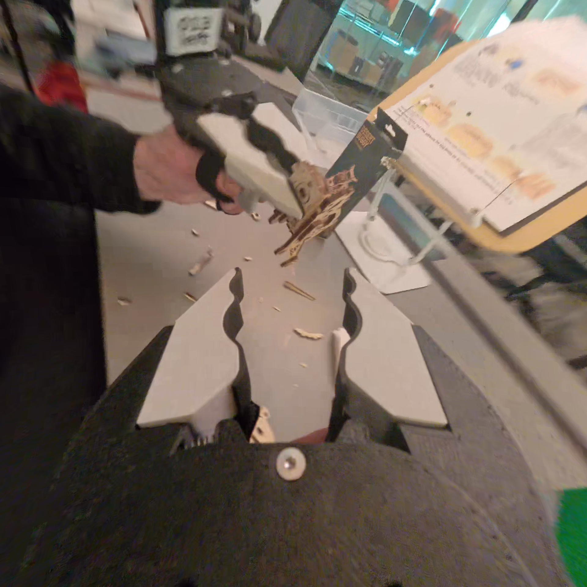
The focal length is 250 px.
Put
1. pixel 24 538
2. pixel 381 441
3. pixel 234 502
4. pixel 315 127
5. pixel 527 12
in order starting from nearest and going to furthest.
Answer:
pixel 234 502 < pixel 381 441 < pixel 24 538 < pixel 315 127 < pixel 527 12

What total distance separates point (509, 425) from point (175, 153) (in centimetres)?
54.7

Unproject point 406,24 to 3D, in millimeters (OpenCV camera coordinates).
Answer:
(1872, -4450, 4071)

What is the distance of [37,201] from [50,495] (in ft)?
1.06

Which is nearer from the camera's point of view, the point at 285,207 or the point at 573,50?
the point at 285,207

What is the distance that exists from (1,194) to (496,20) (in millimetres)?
6281

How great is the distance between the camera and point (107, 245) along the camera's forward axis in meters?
0.31

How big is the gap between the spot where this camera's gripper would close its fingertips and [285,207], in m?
0.05

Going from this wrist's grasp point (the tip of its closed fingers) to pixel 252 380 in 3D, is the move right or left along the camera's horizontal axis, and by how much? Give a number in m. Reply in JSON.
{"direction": "left", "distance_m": 0.046}

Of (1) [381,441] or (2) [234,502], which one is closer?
(2) [234,502]

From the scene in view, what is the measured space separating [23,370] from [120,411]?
245 millimetres

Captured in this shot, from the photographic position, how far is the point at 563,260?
141.7 centimetres

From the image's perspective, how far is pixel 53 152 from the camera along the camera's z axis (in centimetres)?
24.0

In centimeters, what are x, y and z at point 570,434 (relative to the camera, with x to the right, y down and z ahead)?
(44.2, 22.5, 39.4)

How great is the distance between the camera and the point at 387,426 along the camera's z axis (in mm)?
64

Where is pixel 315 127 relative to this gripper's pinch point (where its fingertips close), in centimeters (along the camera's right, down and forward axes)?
(6.6, -49.5, 60.6)

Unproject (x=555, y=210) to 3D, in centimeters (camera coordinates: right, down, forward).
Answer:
(33.3, -10.6, 31.4)

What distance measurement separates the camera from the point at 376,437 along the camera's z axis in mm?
68

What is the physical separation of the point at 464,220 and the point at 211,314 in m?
0.38

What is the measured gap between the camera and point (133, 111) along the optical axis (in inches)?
19.53

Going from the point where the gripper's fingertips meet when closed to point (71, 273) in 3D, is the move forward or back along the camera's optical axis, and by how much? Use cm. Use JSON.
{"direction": "forward", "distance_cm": 12.1}

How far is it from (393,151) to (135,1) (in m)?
1.19

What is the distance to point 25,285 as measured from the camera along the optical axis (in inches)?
9.82

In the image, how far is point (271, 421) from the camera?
0.842 ft

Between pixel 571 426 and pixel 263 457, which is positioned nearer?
pixel 263 457

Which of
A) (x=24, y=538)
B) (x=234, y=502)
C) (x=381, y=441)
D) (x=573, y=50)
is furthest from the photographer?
(x=573, y=50)

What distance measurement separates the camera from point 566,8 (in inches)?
123.43
